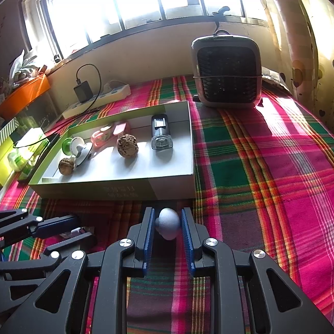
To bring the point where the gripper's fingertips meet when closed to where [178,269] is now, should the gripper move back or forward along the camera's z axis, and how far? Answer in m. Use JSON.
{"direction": "back", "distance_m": 0.022}

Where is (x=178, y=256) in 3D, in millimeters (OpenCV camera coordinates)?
(9, 73, 113)

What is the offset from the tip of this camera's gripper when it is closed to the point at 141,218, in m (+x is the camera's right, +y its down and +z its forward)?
(-0.025, 0.009, 0.017)

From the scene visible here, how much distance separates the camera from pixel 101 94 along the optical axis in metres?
0.45

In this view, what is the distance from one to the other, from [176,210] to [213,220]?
0.115ft

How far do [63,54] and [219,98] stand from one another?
62.6cm

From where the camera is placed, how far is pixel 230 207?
5.23 inches

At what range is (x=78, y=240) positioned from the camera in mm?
114

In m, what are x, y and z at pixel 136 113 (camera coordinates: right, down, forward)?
(-0.049, -0.086, 0.243)

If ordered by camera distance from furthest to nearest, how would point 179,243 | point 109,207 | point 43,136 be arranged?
point 43,136 → point 109,207 → point 179,243

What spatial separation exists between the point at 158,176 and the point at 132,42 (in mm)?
518

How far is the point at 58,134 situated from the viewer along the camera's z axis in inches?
13.29

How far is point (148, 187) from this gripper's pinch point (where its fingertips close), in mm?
30

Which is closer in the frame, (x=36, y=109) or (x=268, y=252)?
(x=268, y=252)

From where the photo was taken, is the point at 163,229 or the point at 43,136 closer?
the point at 163,229

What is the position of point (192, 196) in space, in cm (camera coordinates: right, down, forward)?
(2.4, 2.8, 14.5)

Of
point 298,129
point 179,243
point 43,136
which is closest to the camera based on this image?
point 179,243

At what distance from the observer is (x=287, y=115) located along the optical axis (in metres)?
0.22

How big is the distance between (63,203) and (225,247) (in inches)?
7.98

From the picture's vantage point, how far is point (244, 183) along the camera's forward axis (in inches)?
5.78

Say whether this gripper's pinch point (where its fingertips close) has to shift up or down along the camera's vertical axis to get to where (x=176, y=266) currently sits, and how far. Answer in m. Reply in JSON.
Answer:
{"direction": "down", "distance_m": 0.038}

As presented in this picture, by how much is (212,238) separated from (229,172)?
0.321 ft

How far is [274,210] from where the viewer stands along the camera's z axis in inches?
4.65

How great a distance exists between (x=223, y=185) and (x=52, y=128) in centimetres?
55.9

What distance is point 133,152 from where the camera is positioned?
0.20 m

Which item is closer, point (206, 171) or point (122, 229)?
point (122, 229)

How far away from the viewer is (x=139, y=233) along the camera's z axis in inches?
3.41
